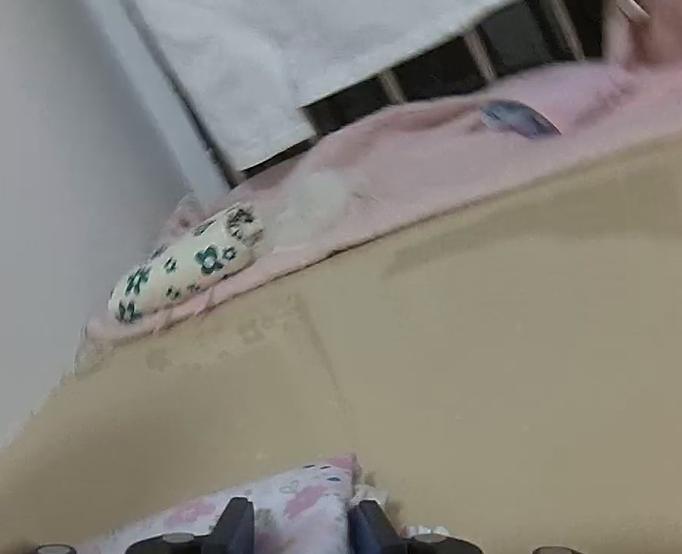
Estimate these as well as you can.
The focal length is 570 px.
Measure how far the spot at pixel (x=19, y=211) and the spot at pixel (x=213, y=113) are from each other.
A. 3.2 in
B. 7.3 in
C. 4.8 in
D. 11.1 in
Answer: D.
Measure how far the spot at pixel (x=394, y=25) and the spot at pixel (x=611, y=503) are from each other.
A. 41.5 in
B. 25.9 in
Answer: B.
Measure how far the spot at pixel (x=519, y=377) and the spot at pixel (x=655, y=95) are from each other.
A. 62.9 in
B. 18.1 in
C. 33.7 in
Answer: B.
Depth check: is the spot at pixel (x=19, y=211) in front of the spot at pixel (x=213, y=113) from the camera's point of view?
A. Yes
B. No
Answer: A.
